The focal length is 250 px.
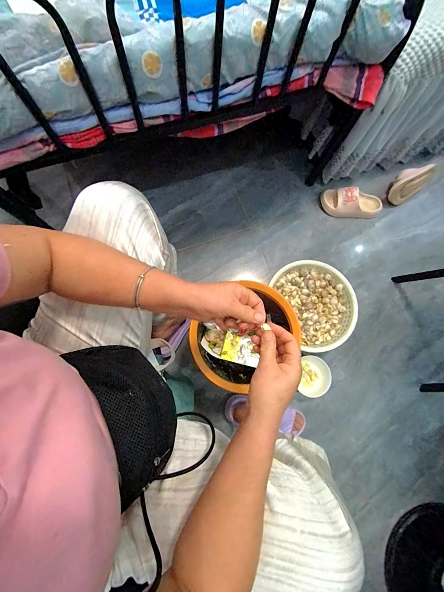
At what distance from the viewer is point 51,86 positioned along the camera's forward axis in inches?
15.47

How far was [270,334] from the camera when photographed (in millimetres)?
356

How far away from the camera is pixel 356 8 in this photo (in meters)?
0.451

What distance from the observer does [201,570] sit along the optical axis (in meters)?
0.266

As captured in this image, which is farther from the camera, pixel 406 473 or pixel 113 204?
pixel 406 473

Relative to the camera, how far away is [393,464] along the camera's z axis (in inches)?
30.15

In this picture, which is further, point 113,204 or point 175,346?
point 175,346

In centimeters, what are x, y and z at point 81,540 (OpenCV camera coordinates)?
(-11.1, 19.3, 19.3)

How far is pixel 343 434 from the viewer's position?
2.570ft

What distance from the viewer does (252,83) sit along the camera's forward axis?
0.523m

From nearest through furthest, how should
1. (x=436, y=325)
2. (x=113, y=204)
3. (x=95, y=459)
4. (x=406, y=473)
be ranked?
1. (x=95, y=459)
2. (x=113, y=204)
3. (x=406, y=473)
4. (x=436, y=325)

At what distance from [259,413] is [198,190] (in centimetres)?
88.3

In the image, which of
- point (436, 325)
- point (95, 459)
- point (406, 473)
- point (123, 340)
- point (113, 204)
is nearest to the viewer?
point (95, 459)

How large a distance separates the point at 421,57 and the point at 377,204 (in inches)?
16.86

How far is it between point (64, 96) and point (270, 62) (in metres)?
0.395

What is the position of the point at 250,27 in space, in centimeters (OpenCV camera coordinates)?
(5.0, -47.2, 43.1)

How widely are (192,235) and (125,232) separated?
55.8 centimetres

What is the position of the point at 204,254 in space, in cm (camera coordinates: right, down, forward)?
(-6.5, -15.7, 92.0)

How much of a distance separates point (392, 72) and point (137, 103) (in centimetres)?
61.5

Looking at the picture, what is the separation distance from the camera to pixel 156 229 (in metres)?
0.445

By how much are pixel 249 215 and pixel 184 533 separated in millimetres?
917

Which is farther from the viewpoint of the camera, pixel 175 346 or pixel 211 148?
pixel 211 148

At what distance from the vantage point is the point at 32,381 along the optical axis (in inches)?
8.99
